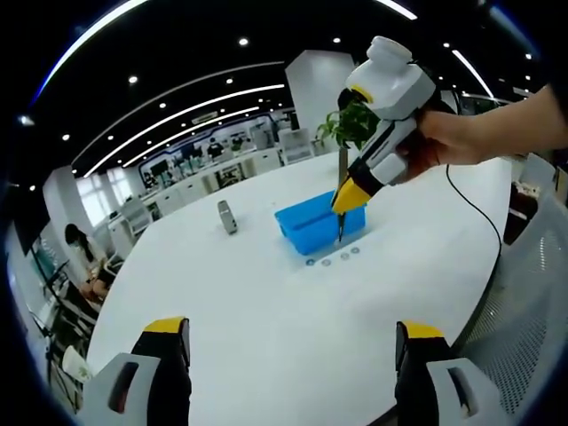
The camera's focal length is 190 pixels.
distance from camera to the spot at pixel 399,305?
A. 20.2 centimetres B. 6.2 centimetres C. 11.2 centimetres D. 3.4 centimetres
A.
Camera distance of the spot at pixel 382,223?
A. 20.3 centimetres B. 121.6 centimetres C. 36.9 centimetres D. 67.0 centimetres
C.
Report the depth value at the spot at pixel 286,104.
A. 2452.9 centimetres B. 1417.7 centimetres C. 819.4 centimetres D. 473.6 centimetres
D.
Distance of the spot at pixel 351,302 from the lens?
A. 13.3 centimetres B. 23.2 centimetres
B.
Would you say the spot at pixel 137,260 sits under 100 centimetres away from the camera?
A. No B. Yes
B.
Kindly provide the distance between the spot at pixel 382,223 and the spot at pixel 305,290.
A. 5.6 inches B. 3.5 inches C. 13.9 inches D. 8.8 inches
D.
